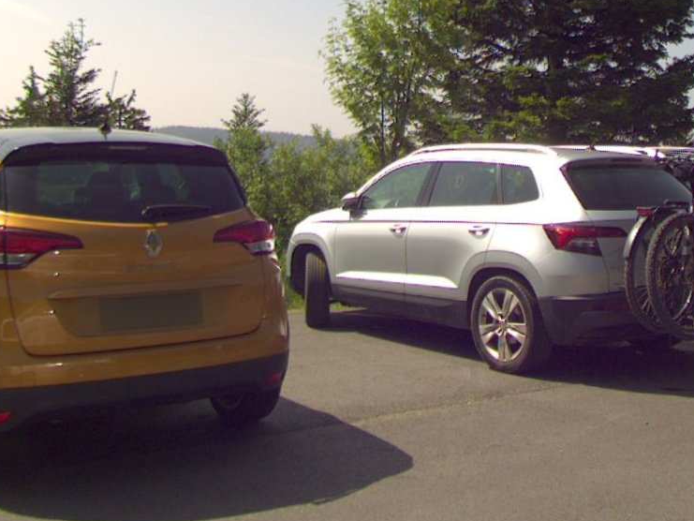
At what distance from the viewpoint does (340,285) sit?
8.38 metres

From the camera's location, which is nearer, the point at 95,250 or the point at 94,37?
the point at 95,250

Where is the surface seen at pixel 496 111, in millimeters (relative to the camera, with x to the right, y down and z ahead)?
(2768, -2638, 16880)

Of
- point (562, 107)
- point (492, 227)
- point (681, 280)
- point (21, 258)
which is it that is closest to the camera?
point (21, 258)

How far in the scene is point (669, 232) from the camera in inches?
249

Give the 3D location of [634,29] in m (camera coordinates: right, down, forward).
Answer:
(5.47, -4.20, 17.26)

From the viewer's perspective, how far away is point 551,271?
247 inches

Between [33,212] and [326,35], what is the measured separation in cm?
857

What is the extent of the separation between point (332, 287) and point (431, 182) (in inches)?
62.4

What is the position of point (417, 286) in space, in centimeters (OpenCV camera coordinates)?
(56, 19, 743)

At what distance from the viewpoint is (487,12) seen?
1673 centimetres

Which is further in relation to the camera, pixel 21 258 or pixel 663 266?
pixel 663 266

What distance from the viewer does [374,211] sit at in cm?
790

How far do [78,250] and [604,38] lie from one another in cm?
1548

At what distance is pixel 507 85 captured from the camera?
17565 millimetres

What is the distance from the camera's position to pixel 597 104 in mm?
15690

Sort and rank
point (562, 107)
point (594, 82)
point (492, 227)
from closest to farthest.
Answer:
point (492, 227)
point (562, 107)
point (594, 82)

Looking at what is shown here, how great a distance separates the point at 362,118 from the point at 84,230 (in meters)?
8.74

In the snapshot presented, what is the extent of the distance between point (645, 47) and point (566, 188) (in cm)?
1261

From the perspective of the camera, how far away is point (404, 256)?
7.60m

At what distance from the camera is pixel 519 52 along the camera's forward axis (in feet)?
57.0

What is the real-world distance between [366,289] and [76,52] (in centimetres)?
1601

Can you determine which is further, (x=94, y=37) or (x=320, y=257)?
(x=94, y=37)
